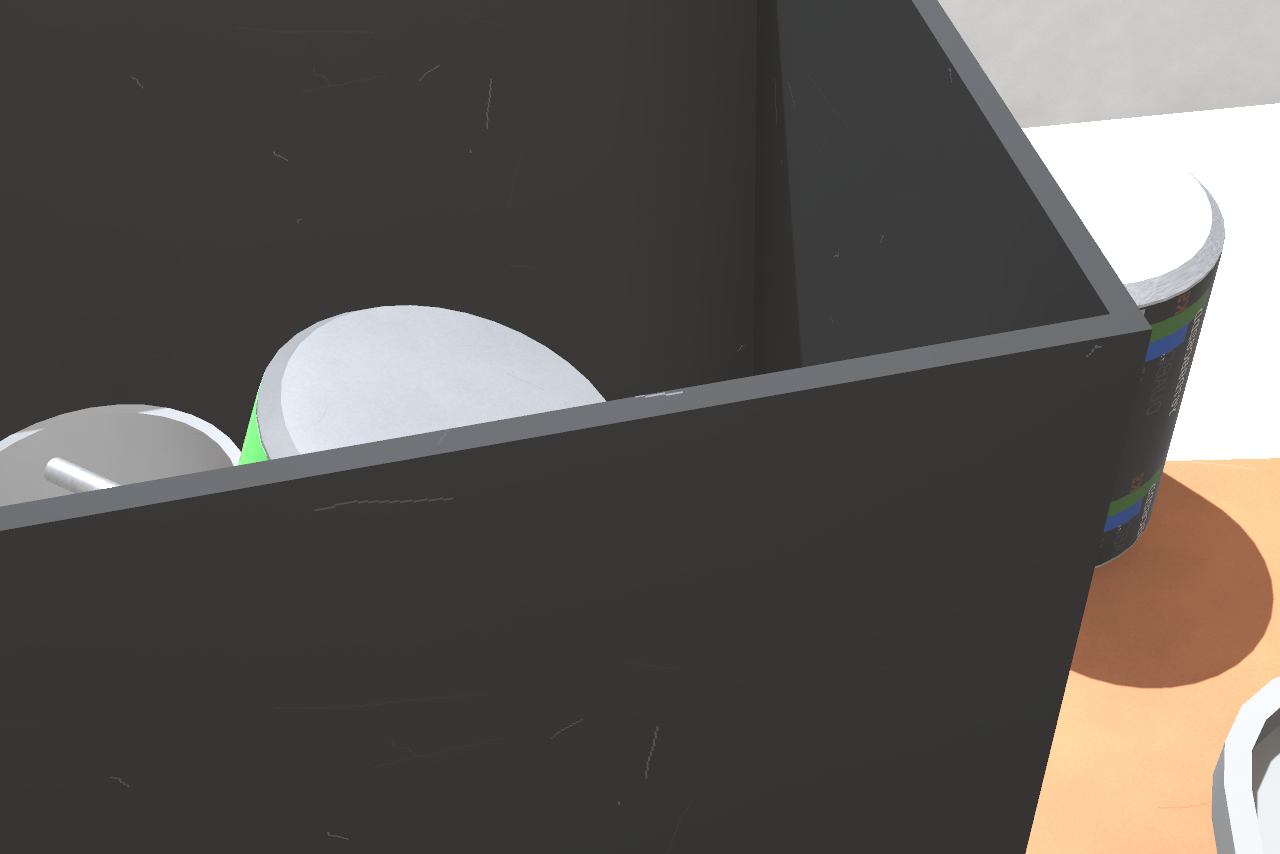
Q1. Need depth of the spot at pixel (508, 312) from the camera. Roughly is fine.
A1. 0.45 m

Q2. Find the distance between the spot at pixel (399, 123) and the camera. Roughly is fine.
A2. 0.40 m

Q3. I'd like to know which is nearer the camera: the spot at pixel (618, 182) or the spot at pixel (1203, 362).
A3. the spot at pixel (618, 182)

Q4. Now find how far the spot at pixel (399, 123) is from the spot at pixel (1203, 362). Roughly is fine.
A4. 0.28 m

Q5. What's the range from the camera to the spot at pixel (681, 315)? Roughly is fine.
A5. 0.47 m

